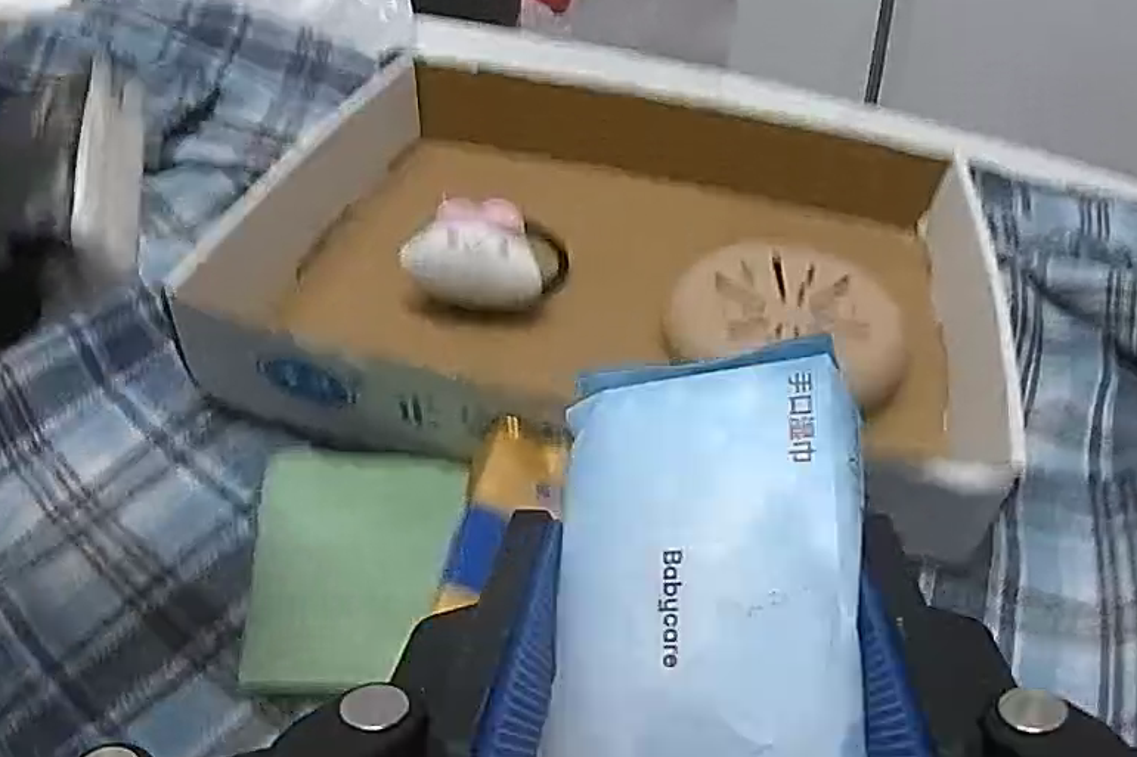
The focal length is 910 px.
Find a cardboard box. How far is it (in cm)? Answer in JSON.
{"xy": [705, 167], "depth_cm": 38.2}
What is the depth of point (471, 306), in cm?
30.3
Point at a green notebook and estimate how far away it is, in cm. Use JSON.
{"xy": [352, 533], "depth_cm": 21.4}
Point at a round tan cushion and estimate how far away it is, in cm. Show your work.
Location: (737, 300)
Endpoints: (676, 284), (907, 347)
Size in pixels = √((907 - 676)² + (347 - 284)²) = 239 px
Actual size ≈ 8.0 cm
Distance = focal length · actual size / size in pixels = 910 · 8.0 / 239 = 30.5 cm
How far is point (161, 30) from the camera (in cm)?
35.3
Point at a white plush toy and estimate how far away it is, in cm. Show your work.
Location: (474, 254)
Endpoints: (434, 217), (532, 305)
Size in pixels = √((532 - 434)² + (305 - 217)²) = 132 px
Actual size ≈ 4.4 cm
Distance = focal length · actual size / size in pixels = 910 · 4.4 / 132 = 30.3 cm
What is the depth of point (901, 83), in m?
1.423
